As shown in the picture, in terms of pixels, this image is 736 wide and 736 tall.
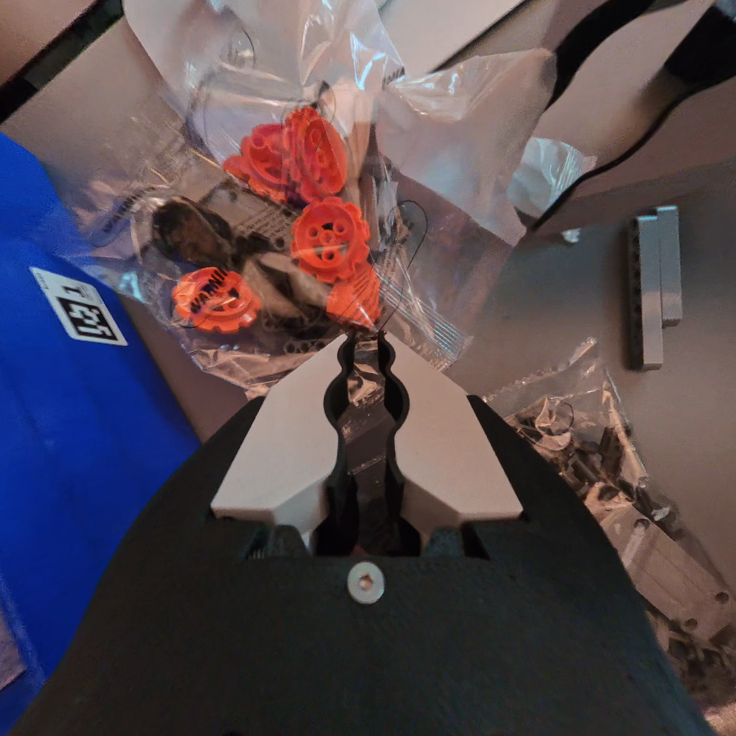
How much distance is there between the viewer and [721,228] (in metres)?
0.143

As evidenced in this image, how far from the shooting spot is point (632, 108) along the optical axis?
0.489ft

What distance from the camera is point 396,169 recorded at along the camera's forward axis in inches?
5.53

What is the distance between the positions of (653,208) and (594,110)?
0.057 m

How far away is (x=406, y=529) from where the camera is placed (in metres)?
0.145

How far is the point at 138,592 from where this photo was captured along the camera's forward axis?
0.051 metres

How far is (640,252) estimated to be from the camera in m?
0.143

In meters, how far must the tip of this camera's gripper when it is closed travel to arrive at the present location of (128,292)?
0.128

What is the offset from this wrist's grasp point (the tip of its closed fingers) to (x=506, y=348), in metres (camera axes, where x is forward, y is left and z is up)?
(0.004, -0.069, -0.006)

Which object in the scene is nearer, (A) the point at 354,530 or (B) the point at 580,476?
(B) the point at 580,476

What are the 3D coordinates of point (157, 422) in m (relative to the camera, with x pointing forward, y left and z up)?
(0.154, 0.105, -0.027)

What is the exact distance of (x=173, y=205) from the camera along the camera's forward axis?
6.01 inches

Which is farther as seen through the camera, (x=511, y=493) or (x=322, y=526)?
(x=322, y=526)

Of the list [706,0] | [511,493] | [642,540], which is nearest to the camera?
[511,493]

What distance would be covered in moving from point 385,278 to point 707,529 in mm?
188

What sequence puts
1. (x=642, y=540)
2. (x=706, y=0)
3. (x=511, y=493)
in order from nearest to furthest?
(x=511, y=493)
(x=642, y=540)
(x=706, y=0)

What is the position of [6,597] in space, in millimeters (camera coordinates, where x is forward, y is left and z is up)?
(72, 84, -53)

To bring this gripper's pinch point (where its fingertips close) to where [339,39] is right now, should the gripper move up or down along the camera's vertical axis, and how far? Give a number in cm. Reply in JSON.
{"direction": "up", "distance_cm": 12.2}

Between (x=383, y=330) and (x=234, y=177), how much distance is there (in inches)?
4.15

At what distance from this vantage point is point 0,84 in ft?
0.663

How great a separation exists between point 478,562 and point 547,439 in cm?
10.3

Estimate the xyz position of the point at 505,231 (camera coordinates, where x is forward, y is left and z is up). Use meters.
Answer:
(0.135, -0.060, 0.060)

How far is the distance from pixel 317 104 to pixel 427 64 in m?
0.071

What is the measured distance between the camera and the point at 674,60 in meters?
0.142

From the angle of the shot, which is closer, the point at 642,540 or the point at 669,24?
the point at 642,540

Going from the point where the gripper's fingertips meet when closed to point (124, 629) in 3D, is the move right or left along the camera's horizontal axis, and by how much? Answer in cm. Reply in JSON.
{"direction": "left", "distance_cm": 3.7}

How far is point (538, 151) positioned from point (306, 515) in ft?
0.594
